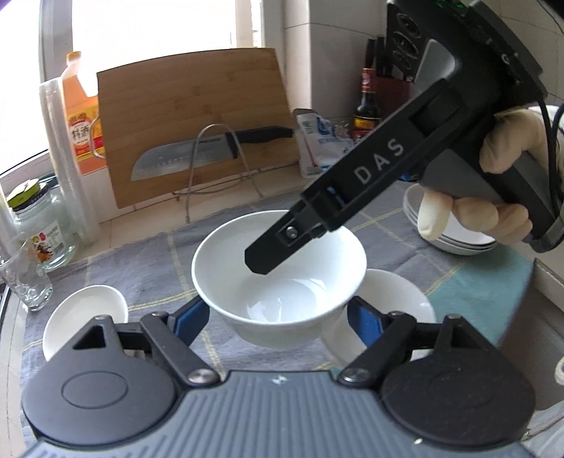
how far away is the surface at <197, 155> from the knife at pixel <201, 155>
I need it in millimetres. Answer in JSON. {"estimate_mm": 7}
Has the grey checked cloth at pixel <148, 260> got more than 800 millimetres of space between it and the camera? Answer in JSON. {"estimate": false}
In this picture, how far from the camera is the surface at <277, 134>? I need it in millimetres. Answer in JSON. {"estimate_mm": 470}
